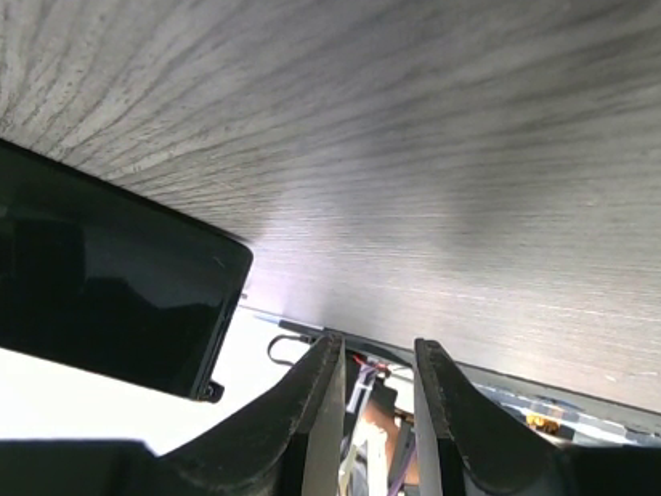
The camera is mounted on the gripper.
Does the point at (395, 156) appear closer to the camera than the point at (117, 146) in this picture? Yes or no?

Yes.

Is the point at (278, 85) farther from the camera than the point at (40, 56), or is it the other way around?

The point at (40, 56).

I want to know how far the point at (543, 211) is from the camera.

82 mm.

